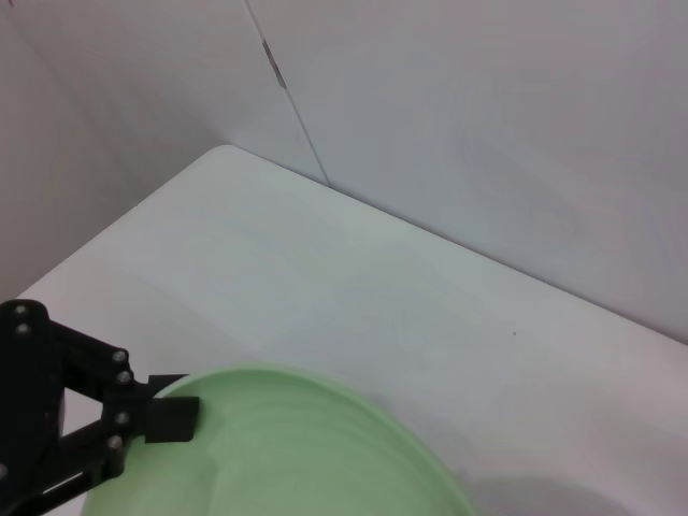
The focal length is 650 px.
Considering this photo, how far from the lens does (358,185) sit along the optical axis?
0.62m

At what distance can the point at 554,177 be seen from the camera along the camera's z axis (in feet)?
1.34

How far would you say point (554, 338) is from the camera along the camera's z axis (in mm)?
459

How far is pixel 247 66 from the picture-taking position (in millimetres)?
608

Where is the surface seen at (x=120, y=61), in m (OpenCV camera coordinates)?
(-0.301, -0.258, 0.857)

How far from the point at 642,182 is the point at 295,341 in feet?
0.96

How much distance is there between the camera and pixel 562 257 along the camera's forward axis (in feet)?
1.52

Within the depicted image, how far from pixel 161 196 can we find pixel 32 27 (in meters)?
0.49

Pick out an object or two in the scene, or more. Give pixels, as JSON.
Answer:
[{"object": "plate", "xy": [291, 453]}]

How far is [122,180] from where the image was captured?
4.155 feet

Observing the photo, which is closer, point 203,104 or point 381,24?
point 381,24

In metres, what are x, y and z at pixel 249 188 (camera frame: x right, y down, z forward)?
(-0.112, -0.078, 0.718)

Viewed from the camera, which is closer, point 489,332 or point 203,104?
point 489,332

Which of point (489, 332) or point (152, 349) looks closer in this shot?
point (489, 332)

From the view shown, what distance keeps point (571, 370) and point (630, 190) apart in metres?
0.13

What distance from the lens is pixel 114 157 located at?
4.015ft

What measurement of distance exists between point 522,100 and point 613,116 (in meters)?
0.06

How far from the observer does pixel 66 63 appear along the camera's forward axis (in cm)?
106.5
